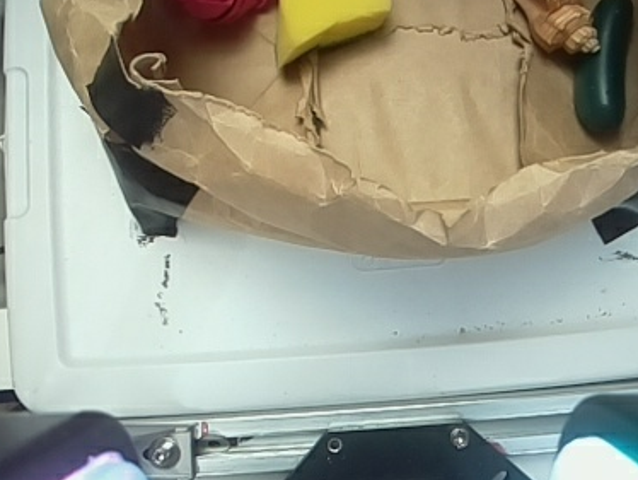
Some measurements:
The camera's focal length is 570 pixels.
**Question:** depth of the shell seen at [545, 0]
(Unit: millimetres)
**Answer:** roughly 268mm

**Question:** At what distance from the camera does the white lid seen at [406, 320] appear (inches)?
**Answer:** roughly 11.1in

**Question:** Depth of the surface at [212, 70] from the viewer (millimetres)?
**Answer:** roughly 300mm

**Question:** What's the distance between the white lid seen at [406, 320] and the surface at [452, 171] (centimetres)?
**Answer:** roughly 7.9cm

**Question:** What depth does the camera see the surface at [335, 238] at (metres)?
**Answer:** roughly 0.182m

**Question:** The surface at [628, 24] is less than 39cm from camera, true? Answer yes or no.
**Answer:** yes

